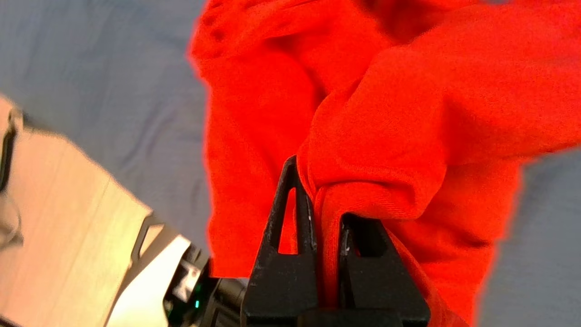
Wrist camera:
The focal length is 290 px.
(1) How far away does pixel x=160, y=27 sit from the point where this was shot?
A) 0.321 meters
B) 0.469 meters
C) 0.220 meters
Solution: C) 0.220 meters
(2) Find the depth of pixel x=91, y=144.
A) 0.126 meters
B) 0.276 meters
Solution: B) 0.276 meters
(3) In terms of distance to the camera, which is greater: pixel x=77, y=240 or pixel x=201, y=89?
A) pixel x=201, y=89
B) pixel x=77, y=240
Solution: B) pixel x=77, y=240
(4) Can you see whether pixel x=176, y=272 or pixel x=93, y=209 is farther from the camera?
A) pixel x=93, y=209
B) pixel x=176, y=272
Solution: A) pixel x=93, y=209
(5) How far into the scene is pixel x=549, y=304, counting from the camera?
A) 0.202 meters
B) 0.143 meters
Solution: A) 0.202 meters
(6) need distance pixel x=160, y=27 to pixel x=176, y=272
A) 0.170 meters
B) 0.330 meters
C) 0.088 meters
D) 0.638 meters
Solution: D) 0.638 meters
